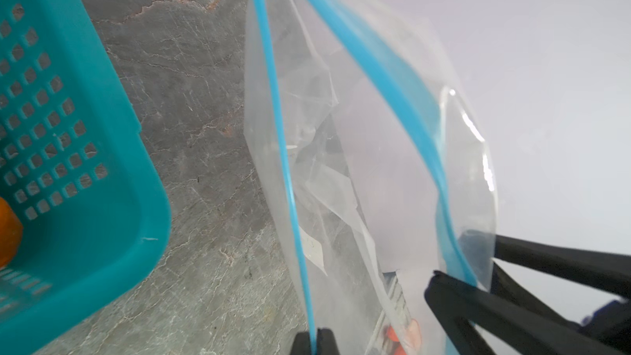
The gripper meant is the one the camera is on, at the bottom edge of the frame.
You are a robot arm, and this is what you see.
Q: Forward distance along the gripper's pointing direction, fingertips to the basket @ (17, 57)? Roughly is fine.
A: Something like 8 centimeters.
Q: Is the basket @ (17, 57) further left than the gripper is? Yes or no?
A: Yes.
